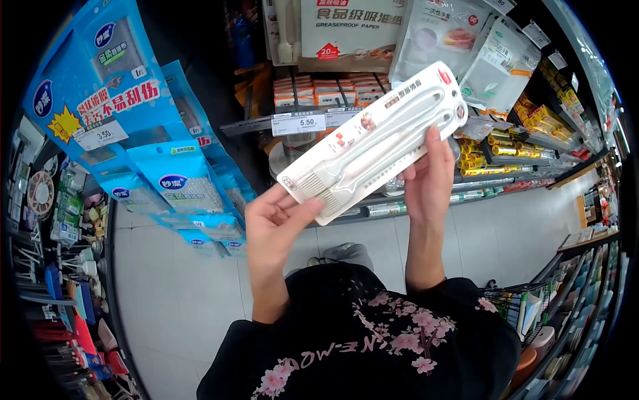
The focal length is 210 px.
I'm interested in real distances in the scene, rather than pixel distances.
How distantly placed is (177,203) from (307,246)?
3.871ft

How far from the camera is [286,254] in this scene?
0.221 meters

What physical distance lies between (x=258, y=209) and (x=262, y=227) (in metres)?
0.022

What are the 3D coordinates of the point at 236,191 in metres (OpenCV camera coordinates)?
(-0.155, -0.021, 0.343)

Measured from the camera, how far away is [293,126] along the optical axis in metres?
0.364

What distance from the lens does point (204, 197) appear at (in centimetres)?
24.5

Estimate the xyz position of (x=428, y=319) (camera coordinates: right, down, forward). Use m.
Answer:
(0.130, 0.143, 0.203)

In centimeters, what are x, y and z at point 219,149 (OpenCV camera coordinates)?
(-13.5, -7.0, 23.5)

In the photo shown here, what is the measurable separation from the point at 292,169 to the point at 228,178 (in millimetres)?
156

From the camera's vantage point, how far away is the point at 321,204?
0.698 feet

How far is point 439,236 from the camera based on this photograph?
10.58 inches

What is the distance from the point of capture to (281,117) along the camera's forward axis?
353 millimetres

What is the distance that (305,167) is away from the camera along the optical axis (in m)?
0.217

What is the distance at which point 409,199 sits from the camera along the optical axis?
0.264 metres

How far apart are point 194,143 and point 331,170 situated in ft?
0.476

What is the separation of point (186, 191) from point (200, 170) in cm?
4.9

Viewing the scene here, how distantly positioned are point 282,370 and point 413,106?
0.321 meters

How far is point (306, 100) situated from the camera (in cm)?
42.8
